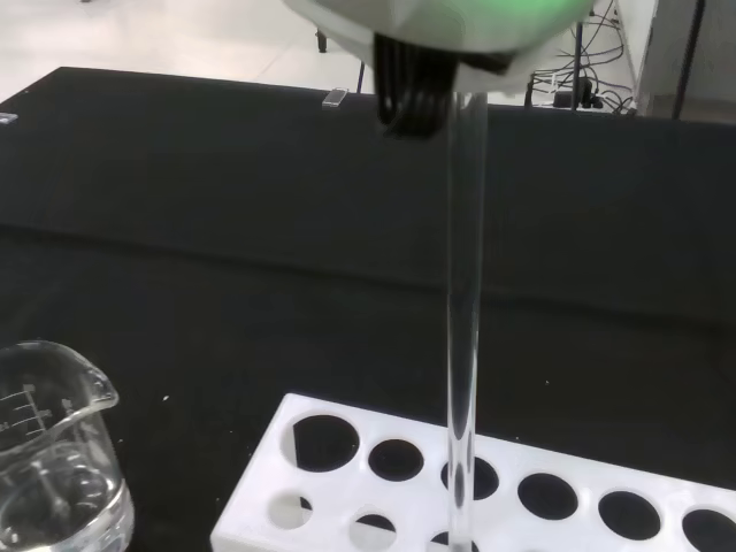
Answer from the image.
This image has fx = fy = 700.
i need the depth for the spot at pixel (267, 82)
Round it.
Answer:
Somewhere near 278 cm.
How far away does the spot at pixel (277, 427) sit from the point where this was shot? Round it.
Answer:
Maybe 28 cm.
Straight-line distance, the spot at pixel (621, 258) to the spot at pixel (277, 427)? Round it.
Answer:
34 cm or so.
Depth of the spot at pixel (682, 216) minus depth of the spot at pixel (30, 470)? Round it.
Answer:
Around 26 cm deeper.
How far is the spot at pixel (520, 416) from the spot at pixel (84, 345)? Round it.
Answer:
Estimated: 28 cm.
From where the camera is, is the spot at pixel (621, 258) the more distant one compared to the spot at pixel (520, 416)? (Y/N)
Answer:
Y
